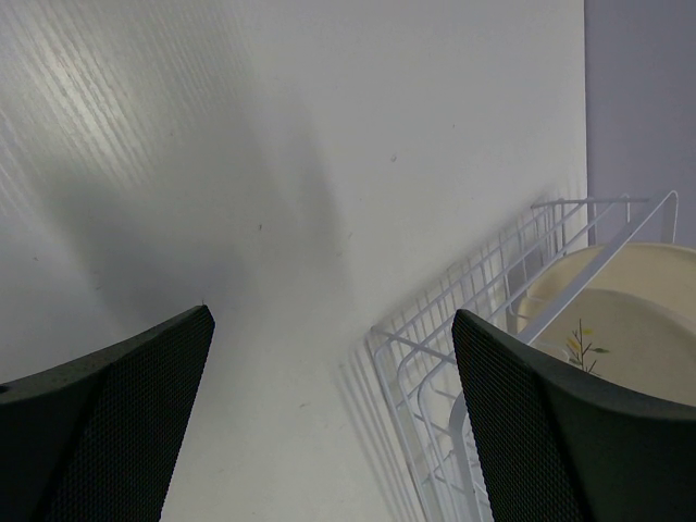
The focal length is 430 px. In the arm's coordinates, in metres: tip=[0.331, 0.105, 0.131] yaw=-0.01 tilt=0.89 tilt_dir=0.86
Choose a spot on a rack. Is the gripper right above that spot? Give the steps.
Rack: pixel (409, 345)
Going straight down, the gripper lands at: (207, 254)
Error right in the picture ≈ 0.155 m
Error up in the picture ≈ -0.093 m
Picture right, in the arm's axes = (cos(yaw), sin(yaw)) = (cos(-0.01), sin(-0.01)) = (1.000, -0.010)
Picture up, in the arm's axes = (-sin(yaw), cos(yaw)) = (0.010, 1.000)
Move = error right × picture right + error up × picture up = 0.155 × (1.000, -0.010) + (-0.093) × (0.010, 1.000) = (0.154, -0.095) m
New position = tip + move = (0.331, 0.105) + (0.154, -0.095) = (0.485, 0.010) m
Distance to move = √(0.154² + (-0.095)²) = 0.181 m
Lined up (within 0.02 m)? 0.181 ≥ 0.02, so no
